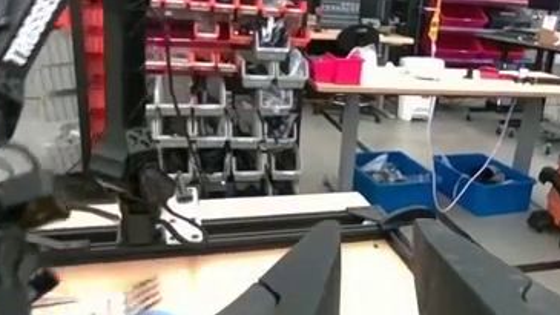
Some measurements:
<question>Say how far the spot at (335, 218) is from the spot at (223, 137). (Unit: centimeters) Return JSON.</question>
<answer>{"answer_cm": 152.1}</answer>
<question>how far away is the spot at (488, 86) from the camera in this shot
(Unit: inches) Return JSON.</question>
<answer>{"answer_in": 96.2}</answer>
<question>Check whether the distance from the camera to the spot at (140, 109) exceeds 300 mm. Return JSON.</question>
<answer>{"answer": true}</answer>
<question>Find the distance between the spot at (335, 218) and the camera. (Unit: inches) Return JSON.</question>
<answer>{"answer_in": 30.5}</answer>
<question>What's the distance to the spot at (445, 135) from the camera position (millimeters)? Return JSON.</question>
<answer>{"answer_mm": 3754}</answer>
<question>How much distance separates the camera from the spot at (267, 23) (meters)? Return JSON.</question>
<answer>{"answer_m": 2.137}</answer>
